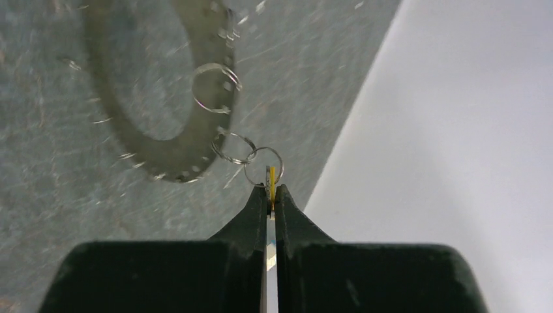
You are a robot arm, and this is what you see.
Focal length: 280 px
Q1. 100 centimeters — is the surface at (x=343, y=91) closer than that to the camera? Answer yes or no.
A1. yes

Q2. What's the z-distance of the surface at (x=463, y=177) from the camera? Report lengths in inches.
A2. Roughly 21.0 inches from the viewpoint.

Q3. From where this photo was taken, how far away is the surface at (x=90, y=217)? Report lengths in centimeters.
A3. Roughly 28.4 centimeters.

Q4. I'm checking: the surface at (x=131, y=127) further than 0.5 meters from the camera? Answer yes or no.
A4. no

